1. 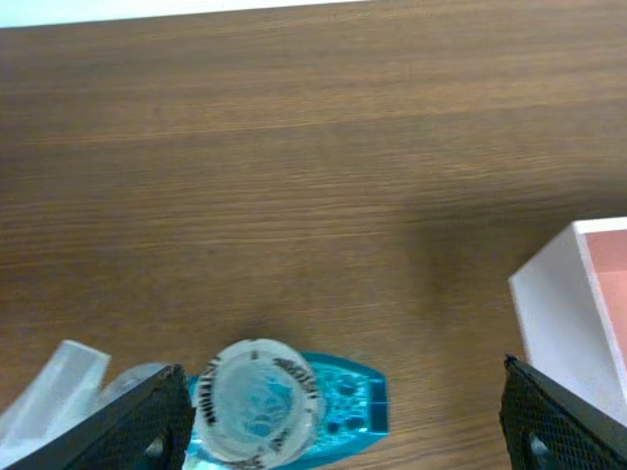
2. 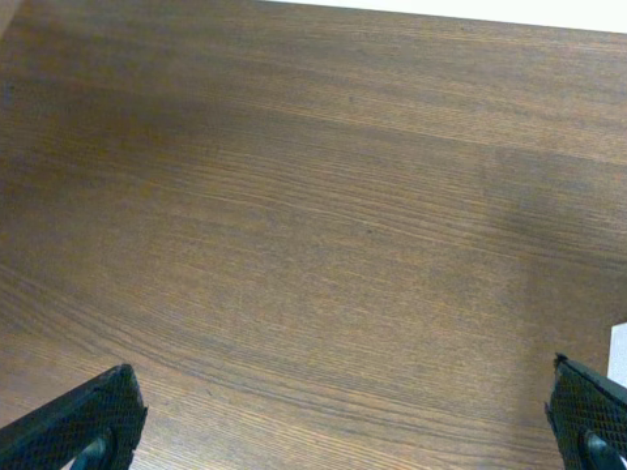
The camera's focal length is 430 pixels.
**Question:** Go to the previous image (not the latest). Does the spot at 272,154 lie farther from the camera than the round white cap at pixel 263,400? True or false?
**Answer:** True.

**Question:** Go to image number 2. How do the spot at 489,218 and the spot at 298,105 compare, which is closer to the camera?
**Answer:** The spot at 489,218.

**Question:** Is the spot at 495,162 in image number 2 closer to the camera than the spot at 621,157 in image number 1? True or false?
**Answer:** False.

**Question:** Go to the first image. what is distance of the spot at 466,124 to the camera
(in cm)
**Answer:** 34.6 cm.

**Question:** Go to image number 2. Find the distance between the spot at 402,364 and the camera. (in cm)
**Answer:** 34.0 cm.

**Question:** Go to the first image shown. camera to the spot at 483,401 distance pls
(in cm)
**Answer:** 25.8 cm.

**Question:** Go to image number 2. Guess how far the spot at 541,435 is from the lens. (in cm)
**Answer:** 30.2 cm.

